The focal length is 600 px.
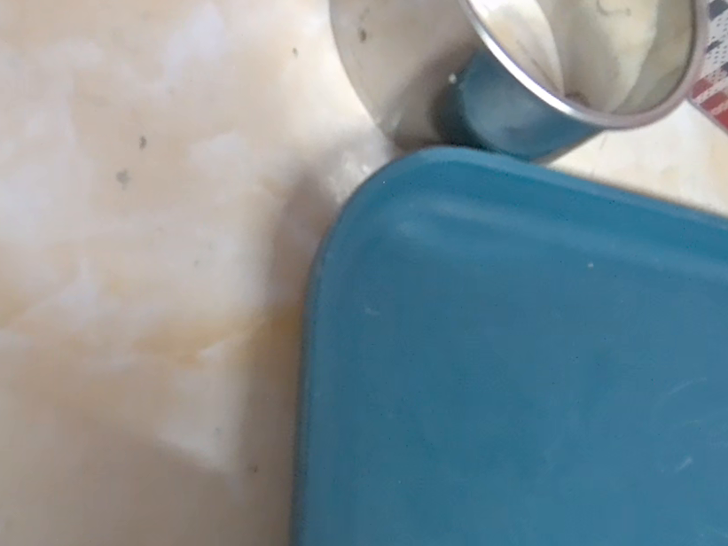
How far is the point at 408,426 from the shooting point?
0.373ft

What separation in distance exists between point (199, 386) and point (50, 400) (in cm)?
2.4

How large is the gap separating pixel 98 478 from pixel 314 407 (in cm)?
3.8

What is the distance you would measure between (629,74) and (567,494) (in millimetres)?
88

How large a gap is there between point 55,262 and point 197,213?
0.03m

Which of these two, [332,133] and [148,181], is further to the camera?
[332,133]

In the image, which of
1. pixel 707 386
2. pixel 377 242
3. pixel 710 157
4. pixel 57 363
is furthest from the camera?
pixel 710 157

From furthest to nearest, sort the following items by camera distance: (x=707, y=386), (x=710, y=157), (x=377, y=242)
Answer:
(x=710, y=157) → (x=707, y=386) → (x=377, y=242)

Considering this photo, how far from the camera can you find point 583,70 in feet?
0.52

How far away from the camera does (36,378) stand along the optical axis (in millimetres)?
89

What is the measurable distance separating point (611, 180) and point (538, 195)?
0.139ft

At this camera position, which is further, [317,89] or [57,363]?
[317,89]

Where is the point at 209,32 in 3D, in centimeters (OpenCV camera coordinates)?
(-3.1, -4.5, 11.7)

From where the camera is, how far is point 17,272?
91 mm

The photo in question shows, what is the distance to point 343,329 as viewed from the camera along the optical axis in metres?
0.11

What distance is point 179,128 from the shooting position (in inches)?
4.33

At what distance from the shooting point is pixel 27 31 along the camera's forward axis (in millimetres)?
100

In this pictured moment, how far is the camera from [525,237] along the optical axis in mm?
139

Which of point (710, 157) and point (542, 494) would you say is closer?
point (542, 494)

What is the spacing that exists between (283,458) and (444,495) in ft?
0.10

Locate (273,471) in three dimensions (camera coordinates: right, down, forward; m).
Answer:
(-0.017, 0.033, 0.105)

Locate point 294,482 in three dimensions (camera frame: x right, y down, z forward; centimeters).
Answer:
(-1.3, 3.4, 10.3)

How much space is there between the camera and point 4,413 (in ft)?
0.28
